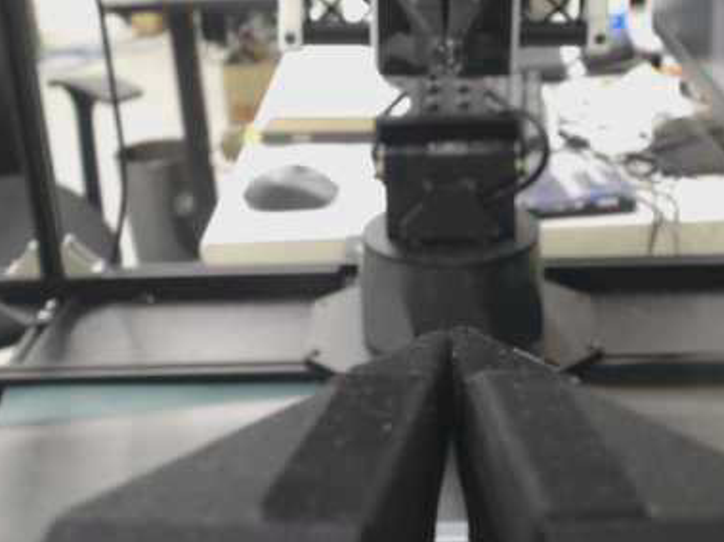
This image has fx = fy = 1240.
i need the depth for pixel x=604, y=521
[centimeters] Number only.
8.4

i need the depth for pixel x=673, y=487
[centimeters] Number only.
8.9

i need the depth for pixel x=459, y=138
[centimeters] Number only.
69.0

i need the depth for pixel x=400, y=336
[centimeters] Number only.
73.9

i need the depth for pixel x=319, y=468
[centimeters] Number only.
9.8

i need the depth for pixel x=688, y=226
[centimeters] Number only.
103.1

